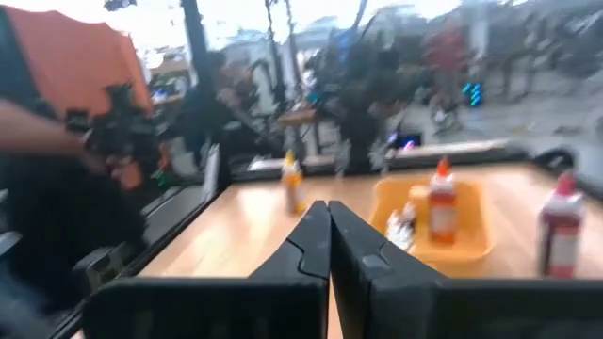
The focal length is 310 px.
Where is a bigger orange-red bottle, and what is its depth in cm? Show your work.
Position in the image: (443, 192)
Edges: (441, 160), (444, 244)
Size in the image = √((444 - 441)² + (244 - 160)²) = 84 px
Actual size ≈ 11.5 cm
Distance from the camera = focal length · actual size / size in the image = 310 · 11.5 / 84 = 42.4 cm
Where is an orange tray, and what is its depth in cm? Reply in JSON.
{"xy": [455, 259], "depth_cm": 27.9}
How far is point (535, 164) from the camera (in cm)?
64.5
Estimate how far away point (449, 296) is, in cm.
3.6
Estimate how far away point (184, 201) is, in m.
0.75
